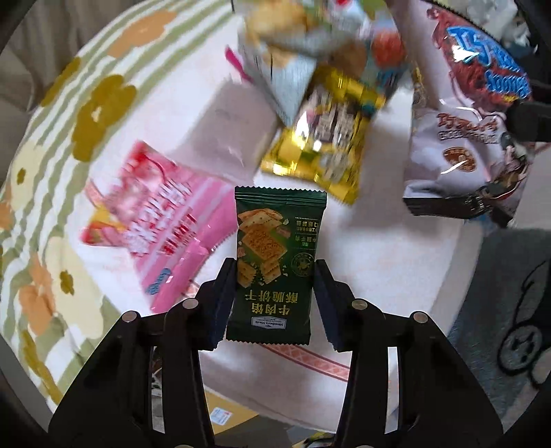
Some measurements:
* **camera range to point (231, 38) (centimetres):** 22.7
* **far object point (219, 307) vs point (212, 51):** point (212, 51)
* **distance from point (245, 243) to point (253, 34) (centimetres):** 15.2
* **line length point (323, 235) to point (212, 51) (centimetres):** 27.6
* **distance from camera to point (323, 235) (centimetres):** 18.2
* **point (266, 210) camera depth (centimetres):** 10.9
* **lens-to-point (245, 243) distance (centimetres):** 11.0
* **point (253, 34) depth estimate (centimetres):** 11.9
